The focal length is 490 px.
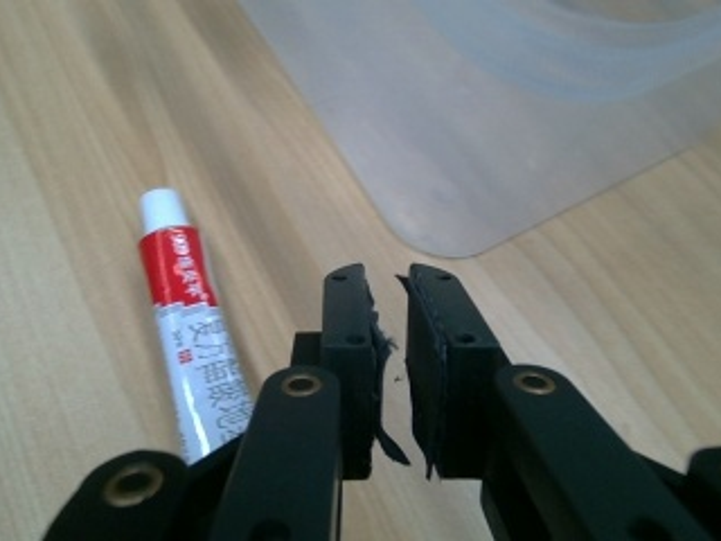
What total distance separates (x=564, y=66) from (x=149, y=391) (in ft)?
0.777

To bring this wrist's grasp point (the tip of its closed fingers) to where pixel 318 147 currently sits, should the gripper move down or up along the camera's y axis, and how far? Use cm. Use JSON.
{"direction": "up", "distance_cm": 5.8}

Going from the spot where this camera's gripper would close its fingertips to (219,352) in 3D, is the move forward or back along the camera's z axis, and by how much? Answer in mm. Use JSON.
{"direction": "forward", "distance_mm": 33}

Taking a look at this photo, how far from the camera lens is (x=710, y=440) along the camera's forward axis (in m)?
0.173

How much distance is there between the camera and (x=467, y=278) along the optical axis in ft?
0.613

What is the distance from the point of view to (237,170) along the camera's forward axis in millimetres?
193

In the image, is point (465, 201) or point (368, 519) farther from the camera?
point (465, 201)

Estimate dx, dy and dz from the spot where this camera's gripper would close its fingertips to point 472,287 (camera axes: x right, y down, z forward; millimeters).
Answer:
(36, 0, 73)

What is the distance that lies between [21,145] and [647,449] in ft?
0.833

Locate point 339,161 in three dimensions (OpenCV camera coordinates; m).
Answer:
(-0.009, -0.045, 0.202)

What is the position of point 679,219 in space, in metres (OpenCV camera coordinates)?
(0.138, -0.022, 0.214)

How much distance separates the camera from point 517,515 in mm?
67

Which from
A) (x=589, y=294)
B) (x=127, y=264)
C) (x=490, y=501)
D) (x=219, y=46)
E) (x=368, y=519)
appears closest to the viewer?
(x=490, y=501)

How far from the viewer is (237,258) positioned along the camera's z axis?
177 mm

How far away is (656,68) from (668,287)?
126mm

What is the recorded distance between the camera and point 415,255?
18.8 centimetres

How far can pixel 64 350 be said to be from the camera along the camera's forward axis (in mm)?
154

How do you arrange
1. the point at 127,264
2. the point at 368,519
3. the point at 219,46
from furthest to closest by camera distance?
the point at 219,46 → the point at 127,264 → the point at 368,519

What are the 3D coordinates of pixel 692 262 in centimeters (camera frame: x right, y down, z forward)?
(13.7, -0.3, 20.6)

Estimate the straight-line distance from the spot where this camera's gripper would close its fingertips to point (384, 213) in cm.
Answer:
8.6

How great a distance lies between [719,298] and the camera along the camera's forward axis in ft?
0.655

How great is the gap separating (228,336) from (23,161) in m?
0.111

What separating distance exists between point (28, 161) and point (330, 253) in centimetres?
12.0

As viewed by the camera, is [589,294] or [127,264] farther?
[589,294]

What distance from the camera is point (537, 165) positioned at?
0.215 metres

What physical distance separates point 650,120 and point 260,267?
19.8cm

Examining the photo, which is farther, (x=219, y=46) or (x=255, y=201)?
(x=219, y=46)
